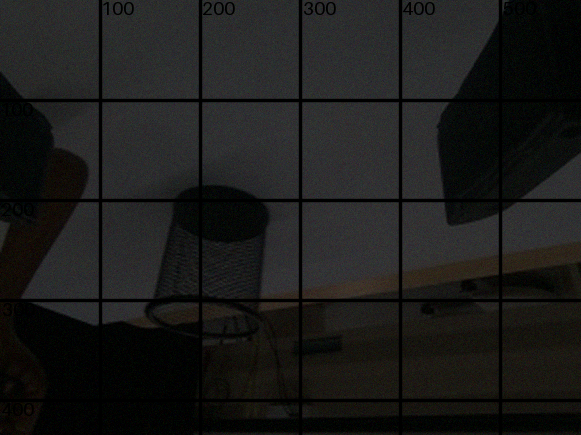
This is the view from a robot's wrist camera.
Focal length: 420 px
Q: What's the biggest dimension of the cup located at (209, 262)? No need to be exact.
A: 12 cm
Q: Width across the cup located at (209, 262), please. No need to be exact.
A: 7 cm
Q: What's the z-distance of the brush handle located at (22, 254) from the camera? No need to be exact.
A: 23 cm
